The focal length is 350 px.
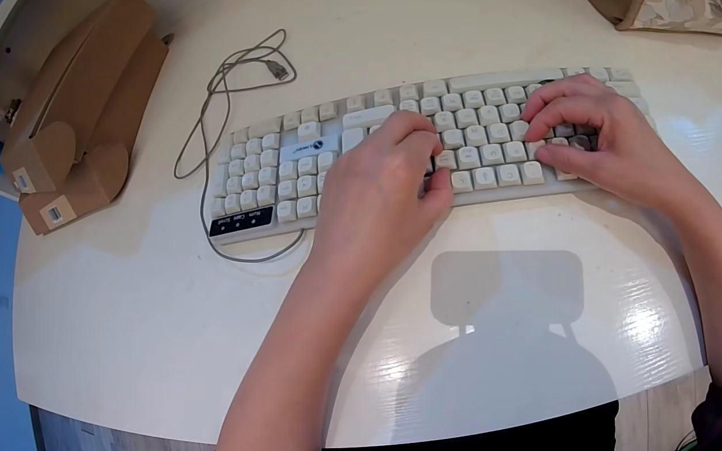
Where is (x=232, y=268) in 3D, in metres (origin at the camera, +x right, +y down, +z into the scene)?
(-0.126, 0.039, 0.326)

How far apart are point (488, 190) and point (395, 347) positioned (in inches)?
5.52

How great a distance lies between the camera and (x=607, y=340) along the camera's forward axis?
209mm

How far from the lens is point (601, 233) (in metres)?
0.23

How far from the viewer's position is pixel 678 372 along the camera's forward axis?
17.9 cm

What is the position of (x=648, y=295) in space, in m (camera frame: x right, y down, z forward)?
(0.226, 0.050, 0.206)

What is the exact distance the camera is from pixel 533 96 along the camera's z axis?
0.24 meters

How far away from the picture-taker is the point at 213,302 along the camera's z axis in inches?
12.67

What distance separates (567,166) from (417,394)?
203mm

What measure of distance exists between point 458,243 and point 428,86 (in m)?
0.14

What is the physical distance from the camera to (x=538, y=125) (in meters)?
0.23

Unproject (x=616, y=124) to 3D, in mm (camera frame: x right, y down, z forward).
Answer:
(163, -71, 179)

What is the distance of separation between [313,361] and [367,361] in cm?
6.4

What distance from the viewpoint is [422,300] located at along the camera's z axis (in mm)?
264

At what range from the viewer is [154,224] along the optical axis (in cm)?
37.6

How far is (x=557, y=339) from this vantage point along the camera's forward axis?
0.22m

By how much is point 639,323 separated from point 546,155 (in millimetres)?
153

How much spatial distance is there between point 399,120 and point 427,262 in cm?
11.1
